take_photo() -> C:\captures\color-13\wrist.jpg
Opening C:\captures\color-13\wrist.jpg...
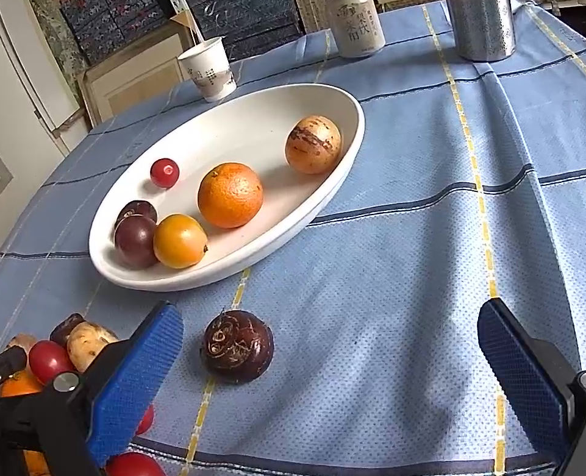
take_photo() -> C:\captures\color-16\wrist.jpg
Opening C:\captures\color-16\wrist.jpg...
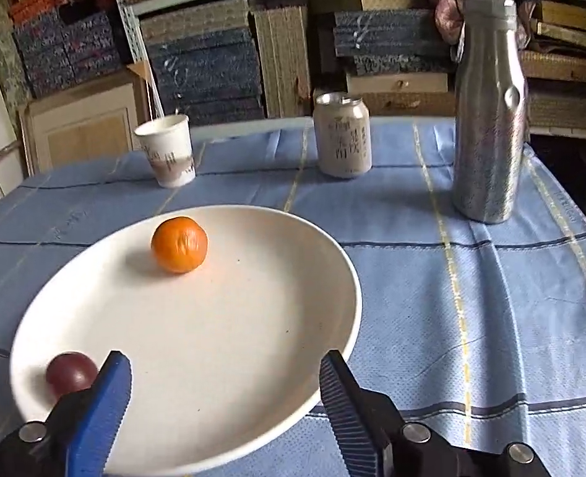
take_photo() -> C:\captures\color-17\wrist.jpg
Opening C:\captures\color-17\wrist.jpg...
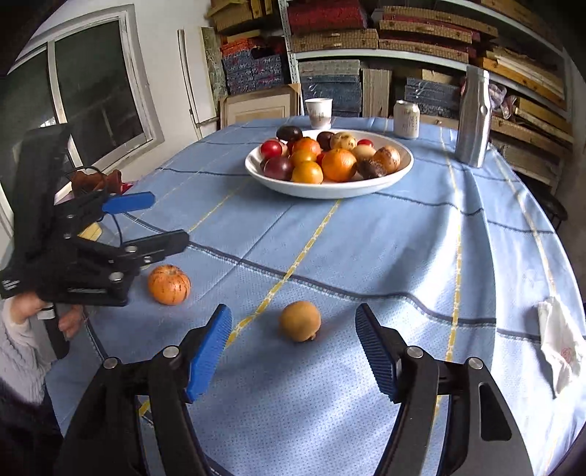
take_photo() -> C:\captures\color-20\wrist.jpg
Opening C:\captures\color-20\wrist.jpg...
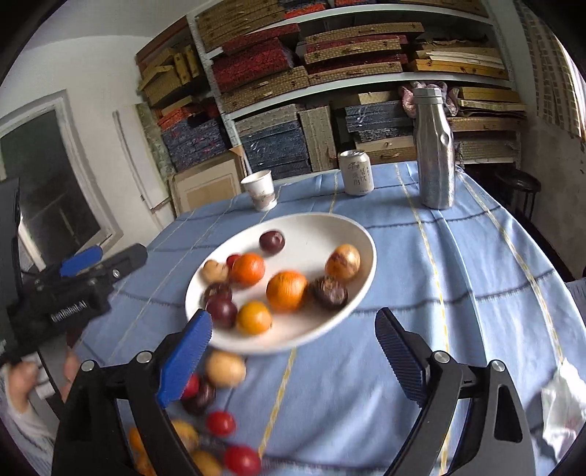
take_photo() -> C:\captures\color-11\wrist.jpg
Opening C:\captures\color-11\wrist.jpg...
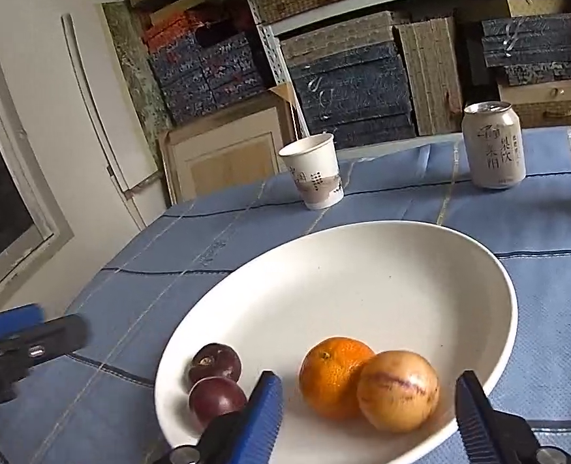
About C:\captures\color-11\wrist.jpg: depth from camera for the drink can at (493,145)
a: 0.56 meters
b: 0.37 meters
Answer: b
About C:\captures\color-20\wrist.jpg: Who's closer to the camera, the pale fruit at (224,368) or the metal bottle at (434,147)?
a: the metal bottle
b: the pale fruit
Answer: b
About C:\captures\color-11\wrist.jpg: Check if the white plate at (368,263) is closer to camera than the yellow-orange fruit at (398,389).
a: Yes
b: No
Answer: b
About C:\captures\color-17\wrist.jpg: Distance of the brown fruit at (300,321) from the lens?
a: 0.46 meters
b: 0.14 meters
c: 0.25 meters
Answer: b
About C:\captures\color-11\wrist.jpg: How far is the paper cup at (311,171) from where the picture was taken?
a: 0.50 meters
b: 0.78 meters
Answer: a
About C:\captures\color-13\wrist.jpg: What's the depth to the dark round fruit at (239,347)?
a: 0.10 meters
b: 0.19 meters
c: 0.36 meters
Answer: b
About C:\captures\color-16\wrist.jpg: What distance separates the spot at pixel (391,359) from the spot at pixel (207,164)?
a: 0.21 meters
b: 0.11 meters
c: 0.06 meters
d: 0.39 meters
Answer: d
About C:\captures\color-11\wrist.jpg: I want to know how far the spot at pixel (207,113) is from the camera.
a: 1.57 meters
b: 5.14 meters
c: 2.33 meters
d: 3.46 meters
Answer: a
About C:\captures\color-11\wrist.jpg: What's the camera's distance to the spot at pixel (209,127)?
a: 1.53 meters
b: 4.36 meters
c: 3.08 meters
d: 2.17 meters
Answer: a
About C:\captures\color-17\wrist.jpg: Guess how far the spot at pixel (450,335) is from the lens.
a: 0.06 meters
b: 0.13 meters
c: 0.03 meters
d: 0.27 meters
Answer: b
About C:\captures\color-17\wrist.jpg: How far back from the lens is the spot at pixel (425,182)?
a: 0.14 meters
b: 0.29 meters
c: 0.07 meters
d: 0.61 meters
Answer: b
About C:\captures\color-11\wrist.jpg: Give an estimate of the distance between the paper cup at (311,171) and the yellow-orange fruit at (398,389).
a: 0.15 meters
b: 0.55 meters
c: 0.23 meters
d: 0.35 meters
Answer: d
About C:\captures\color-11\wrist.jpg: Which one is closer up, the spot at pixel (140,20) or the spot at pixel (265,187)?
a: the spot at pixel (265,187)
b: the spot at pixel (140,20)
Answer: a
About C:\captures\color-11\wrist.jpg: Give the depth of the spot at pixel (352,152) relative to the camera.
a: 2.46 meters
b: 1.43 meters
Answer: b
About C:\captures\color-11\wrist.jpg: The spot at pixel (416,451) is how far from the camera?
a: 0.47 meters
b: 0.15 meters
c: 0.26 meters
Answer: b
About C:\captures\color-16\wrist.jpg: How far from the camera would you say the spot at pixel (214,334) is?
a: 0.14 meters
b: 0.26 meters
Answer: b
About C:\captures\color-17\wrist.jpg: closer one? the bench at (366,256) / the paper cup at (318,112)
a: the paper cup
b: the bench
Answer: b
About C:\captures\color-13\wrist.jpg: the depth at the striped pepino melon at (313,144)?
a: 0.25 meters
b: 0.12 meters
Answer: a
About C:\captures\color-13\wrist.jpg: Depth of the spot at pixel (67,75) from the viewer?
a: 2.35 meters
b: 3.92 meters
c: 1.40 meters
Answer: c
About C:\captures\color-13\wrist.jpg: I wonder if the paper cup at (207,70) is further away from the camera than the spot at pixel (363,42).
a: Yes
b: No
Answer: a
